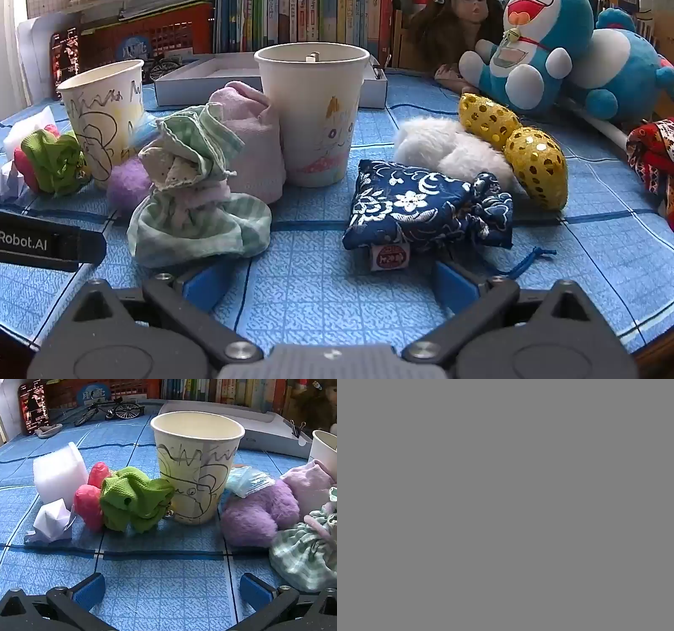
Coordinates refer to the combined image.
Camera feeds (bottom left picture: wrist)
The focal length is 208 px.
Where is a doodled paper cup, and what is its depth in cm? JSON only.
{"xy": [197, 467], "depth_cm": 14.8}
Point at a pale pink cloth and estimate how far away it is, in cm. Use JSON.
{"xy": [310, 486], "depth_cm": 15.5}
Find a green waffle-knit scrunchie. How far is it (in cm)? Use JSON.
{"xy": [135, 499], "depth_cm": 14.8}
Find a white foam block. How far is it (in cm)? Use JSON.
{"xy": [60, 473], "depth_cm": 17.7}
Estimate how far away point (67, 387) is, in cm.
44.1
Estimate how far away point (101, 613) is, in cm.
13.3
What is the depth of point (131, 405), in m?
0.470
